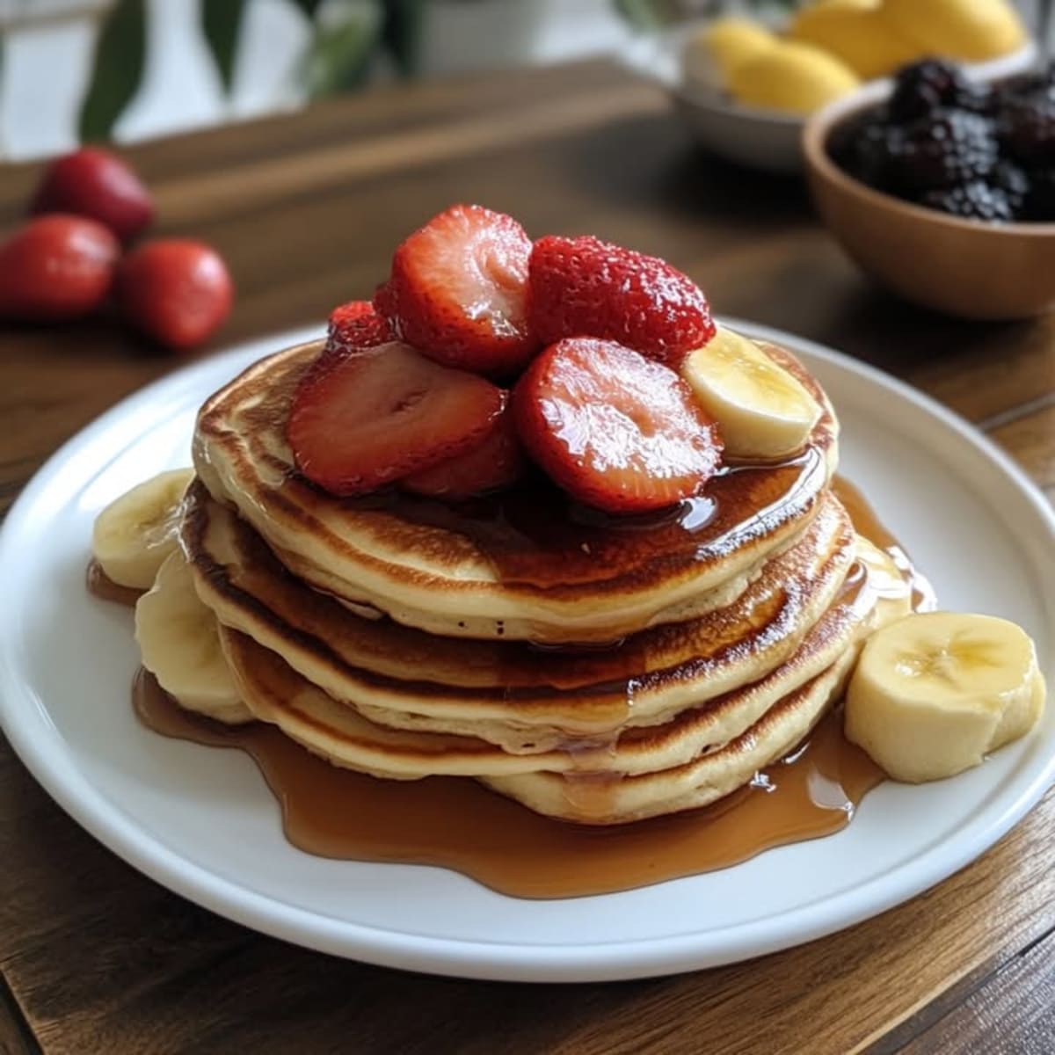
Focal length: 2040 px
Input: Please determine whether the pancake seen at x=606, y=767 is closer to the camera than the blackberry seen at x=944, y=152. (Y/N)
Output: Y
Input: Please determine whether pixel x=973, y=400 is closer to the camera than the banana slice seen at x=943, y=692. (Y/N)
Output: N
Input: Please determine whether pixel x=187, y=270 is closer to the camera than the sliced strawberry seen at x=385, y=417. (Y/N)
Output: N
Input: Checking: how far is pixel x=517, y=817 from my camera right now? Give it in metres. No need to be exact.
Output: Around 0.38 metres
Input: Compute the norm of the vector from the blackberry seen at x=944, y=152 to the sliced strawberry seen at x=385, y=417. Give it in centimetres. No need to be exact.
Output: Around 22 centimetres
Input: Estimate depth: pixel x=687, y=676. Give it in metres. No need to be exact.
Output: Around 0.38 metres
